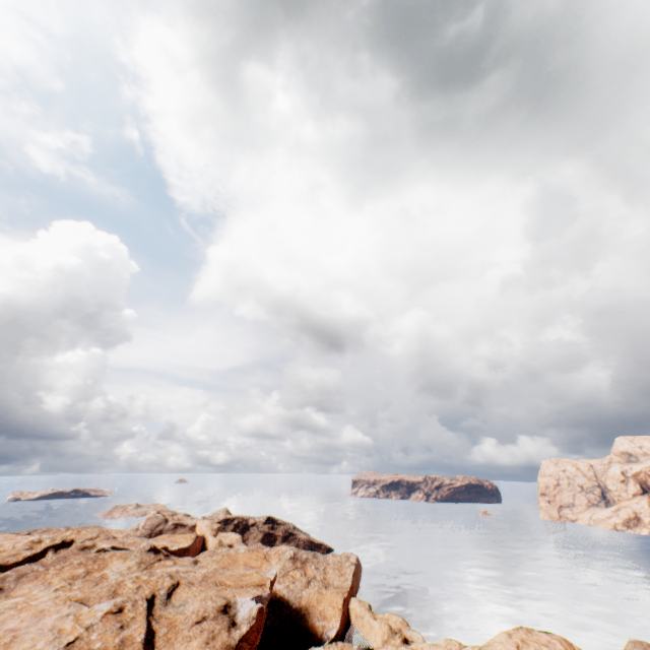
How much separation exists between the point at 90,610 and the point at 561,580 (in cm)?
9831

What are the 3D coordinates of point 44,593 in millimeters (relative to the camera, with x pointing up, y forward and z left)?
(-33140, 40094, 34644)

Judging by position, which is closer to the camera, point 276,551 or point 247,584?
point 247,584

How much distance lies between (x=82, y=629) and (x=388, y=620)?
135 ft

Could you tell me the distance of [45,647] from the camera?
28.0 m

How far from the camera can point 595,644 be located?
51.5 meters

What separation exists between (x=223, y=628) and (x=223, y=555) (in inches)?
872

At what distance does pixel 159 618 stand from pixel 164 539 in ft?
147

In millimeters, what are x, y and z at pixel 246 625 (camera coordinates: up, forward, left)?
(-30098, 32594, 7894)

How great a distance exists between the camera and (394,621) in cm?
4962

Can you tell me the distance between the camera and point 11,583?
40.9m

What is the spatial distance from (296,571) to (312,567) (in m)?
3.31

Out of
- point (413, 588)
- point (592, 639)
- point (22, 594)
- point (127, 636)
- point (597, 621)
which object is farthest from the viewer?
point (413, 588)

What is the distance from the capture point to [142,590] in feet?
122

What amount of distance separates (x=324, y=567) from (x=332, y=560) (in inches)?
126

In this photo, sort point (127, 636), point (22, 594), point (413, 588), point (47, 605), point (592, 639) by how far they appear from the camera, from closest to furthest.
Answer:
point (127, 636) → point (47, 605) → point (22, 594) → point (592, 639) → point (413, 588)

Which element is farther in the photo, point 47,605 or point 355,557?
point 355,557

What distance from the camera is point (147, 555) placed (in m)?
53.0

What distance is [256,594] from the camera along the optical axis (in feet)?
125

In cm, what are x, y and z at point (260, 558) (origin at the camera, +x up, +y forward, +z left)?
(-3680, 5131, 1018)

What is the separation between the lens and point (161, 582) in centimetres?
3947

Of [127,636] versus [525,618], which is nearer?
[127,636]

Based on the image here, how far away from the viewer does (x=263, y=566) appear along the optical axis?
49.3 metres
